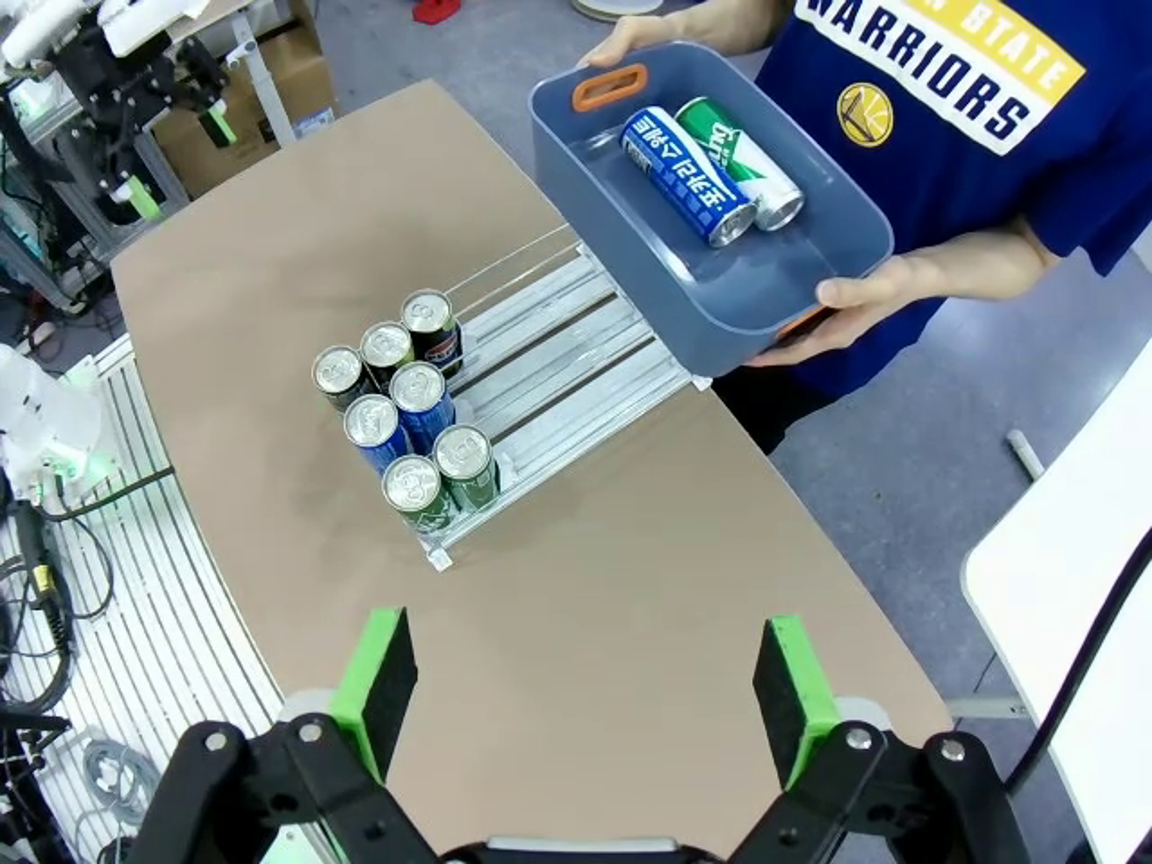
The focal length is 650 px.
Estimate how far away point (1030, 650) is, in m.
0.66
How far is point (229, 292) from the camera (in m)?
0.78
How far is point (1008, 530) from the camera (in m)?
0.72
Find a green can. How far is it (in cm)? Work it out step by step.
Pixel: (461, 450)
Edge pixels: (444, 478), (491, 454)
Apparent size = √((491 - 444)² + (478 - 454)²) = 53 px
Real size ≈ 4.6 cm
Depth = focal length · real size / apparent size = 650 · 4.6 / 53 = 56.4 cm
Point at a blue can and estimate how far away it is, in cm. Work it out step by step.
Pixel: (418, 387)
Edge pixels: (400, 416), (451, 397)
Apparent size = √((451 - 400)² + (416 - 397)²) = 54 px
Real size ≈ 5.0 cm
Depth = focal length · real size / apparent size = 650 · 5.0 / 54 = 60.2 cm
